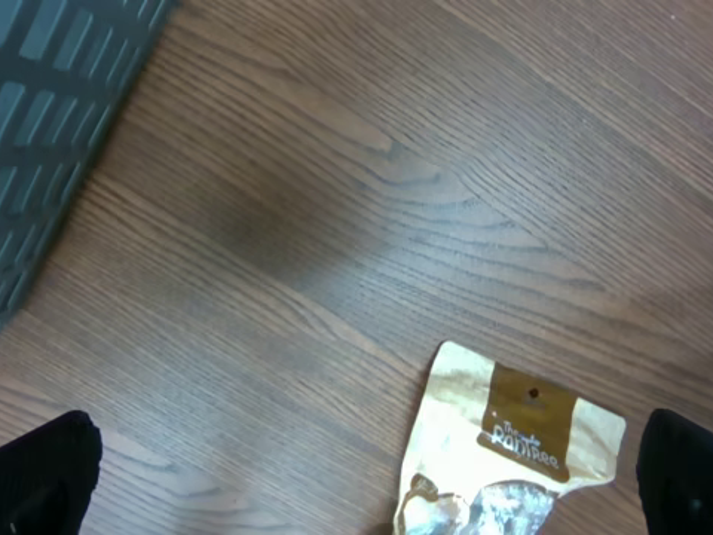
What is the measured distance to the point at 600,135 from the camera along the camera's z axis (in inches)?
13.04

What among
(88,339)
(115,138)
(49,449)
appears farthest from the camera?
(88,339)

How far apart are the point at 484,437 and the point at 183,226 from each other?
0.842 ft

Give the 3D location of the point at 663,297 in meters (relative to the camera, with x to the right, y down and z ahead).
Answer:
(0.228, 0.023, 0.354)

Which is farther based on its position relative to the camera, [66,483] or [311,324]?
[311,324]

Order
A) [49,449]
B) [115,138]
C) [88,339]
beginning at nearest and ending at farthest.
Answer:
[49,449] → [115,138] → [88,339]

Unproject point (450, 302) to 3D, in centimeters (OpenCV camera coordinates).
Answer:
(6.8, 2.5, 34.7)

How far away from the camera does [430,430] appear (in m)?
0.347

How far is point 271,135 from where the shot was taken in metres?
0.322

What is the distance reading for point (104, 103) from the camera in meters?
0.273

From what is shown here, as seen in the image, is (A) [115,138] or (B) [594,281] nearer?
(A) [115,138]

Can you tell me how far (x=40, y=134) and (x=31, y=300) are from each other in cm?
16.1

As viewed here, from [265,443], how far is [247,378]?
54mm

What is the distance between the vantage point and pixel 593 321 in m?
0.355

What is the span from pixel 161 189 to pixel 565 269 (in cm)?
28.8

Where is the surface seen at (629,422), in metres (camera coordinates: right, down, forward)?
(0.212, 0.121, 0.371)

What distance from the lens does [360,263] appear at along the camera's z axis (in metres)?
0.340

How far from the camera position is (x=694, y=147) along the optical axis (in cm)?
33.6

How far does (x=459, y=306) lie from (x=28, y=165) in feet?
0.888

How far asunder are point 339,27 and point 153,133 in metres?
0.140

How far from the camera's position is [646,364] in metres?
0.363

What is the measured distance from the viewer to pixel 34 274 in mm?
323
